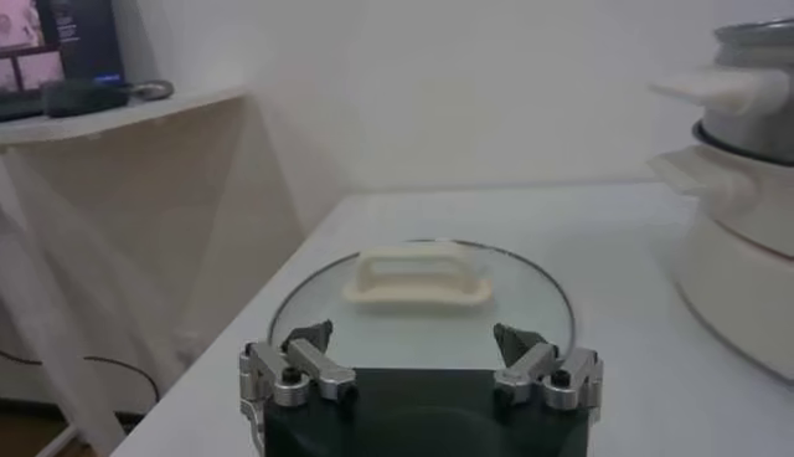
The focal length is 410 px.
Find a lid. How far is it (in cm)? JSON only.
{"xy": [414, 298], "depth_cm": 36.6}
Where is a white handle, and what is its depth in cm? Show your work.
Location: (455, 287)
Edge pixels: (357, 271), (476, 274)
Size in the image = √((476 - 357)² + (274 - 271)²) = 119 px
Real size ≈ 10.9 cm
Depth = focal length · real size / size in the image = 410 · 10.9 / 119 = 37.6 cm
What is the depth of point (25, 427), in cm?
124.4
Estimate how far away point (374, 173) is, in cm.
71.0
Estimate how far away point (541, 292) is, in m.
0.392
